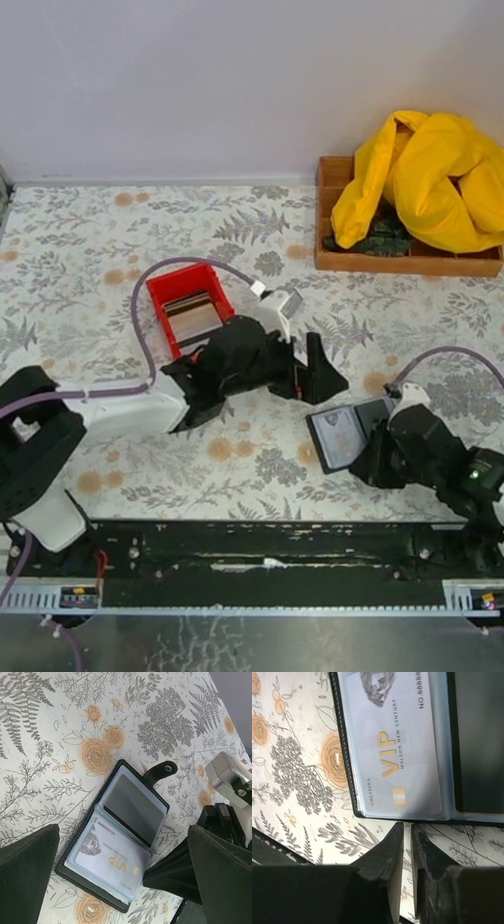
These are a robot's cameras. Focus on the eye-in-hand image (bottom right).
Operator: How far from the camera would you say the spot at pixel (x=502, y=805) is? No need to be exact. Reply in plain English.
Robot: The spot at pixel (x=502, y=805) sits about 10 centimeters away.
Operator: How much distance separates the camera from the spot at pixel (x=487, y=807)? No need to be exact. Reply in plain English.
Robot: Its depth is about 11 centimeters.
Operator: Find the depth of the VIP card at (x=393, y=751). No need to be exact. Reply in plain English.
Robot: Its depth is about 13 centimeters.
